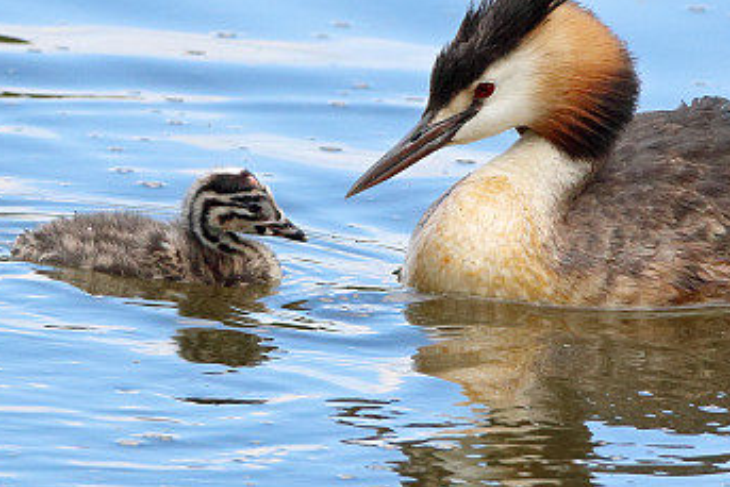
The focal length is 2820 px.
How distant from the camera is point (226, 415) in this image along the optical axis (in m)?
9.79

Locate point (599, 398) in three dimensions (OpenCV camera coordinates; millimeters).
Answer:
(857, 569, 10321)

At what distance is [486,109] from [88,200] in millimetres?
1930

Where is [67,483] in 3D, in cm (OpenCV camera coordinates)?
(-95, 77, 907)

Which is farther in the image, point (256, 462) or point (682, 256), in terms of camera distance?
point (682, 256)

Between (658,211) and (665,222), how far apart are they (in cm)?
5

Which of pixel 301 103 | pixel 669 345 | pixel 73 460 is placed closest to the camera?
pixel 73 460

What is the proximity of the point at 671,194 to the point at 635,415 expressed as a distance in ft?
5.88

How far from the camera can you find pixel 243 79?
44.8ft

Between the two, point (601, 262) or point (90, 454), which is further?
point (601, 262)

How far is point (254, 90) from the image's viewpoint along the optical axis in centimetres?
1356

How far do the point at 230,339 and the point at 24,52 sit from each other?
3484 mm

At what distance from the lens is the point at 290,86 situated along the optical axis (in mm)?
13586

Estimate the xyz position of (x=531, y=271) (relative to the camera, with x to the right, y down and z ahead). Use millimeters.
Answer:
(676, 113, 11470)

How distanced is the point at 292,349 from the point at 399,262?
4.65 feet

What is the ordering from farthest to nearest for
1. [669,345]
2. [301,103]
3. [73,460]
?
1. [301,103]
2. [669,345]
3. [73,460]

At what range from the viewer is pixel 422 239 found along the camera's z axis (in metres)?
11.6

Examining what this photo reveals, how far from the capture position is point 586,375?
10609 mm

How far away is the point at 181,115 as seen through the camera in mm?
13315

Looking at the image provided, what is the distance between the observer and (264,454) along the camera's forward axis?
9.43 metres

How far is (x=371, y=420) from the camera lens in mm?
9856

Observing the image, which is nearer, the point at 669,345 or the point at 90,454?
the point at 90,454

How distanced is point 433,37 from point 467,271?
289 centimetres
